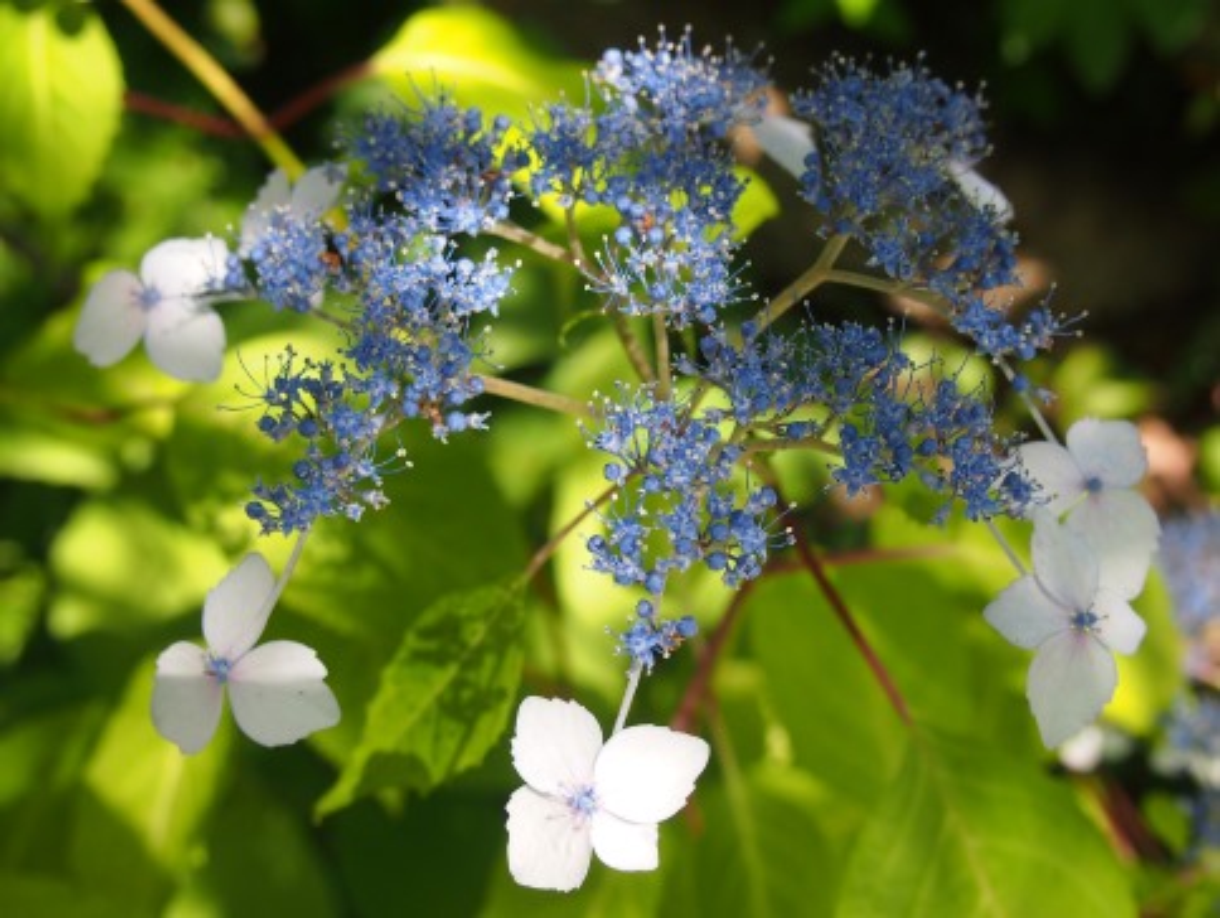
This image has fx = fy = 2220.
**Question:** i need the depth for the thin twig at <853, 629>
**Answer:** The thin twig at <853, 629> is at a depth of 0.317 m.

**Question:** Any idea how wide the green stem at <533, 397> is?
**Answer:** The physical width of the green stem at <533, 397> comes out to 0.002 m.

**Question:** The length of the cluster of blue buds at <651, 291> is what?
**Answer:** At full length, the cluster of blue buds at <651, 291> measures close to 0.121 m.

